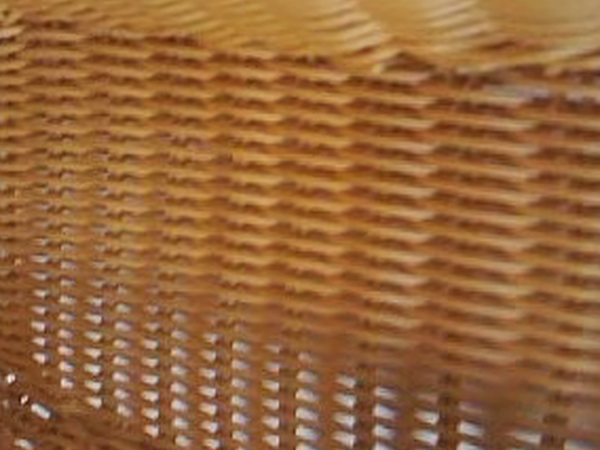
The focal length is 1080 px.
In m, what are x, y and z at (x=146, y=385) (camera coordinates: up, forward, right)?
(-0.046, 0.308, -0.044)

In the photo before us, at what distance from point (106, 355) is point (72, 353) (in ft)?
0.047

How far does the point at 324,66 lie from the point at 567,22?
0.081 metres

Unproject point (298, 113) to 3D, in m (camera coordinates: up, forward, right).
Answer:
(0.028, 0.268, 0.000)

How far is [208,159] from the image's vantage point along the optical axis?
0.285 m

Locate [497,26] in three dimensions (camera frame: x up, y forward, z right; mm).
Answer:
(38, 209, 37)

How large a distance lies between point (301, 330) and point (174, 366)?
0.045 meters

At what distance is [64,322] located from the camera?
325 mm

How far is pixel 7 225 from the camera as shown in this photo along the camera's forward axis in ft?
1.099

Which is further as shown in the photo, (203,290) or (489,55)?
(203,290)

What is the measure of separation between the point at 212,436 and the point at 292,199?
7.3 cm

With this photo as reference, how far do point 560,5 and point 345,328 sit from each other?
11.5cm

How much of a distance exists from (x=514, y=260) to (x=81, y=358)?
142 millimetres

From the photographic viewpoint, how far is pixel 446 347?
0.837 ft

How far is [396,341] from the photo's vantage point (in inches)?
10.33

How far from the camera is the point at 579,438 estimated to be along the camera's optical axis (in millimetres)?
240

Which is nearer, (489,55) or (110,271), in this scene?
(489,55)

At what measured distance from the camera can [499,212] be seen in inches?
9.61

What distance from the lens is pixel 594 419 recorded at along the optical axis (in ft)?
0.780

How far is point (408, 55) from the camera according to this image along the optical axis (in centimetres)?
24.8
